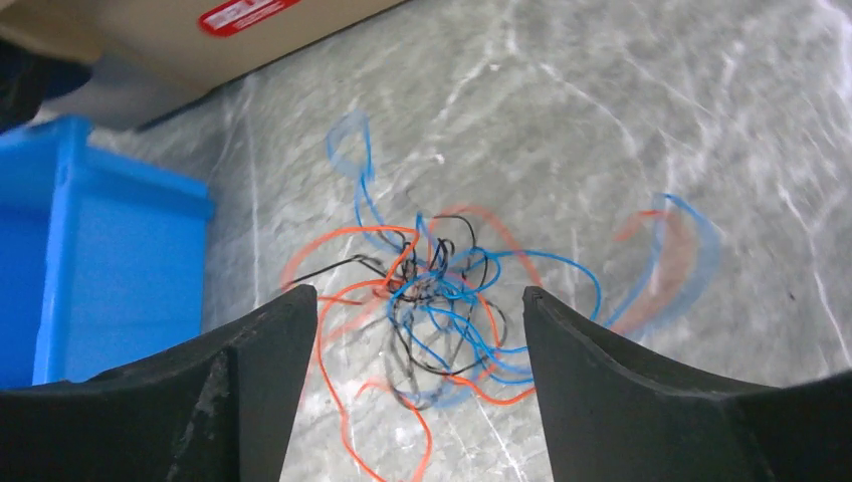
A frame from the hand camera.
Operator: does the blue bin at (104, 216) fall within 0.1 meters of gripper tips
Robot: No
